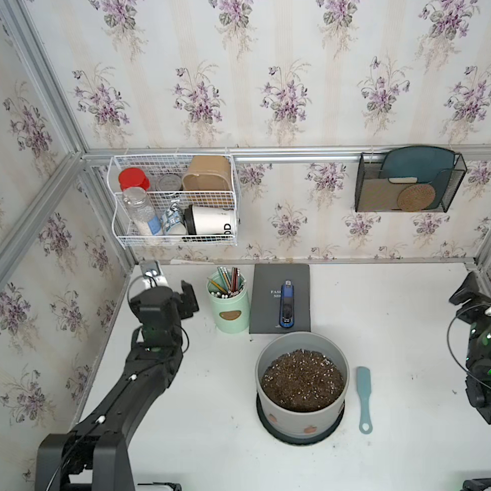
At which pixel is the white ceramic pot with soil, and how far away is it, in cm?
(301, 377), 85.3 cm
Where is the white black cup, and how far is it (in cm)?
(198, 220), 94.4 cm
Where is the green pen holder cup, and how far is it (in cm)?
(229, 299), 92.9 cm
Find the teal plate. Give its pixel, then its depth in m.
(431, 169), 0.945 m
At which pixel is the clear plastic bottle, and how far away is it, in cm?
(140, 212), 92.6 cm
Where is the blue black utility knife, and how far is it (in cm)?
(287, 290), 105.8 cm
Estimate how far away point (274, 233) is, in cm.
119.1
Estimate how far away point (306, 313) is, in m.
1.053
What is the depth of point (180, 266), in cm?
124.6
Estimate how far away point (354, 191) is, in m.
1.035
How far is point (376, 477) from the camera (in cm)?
80.7
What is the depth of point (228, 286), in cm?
100.8
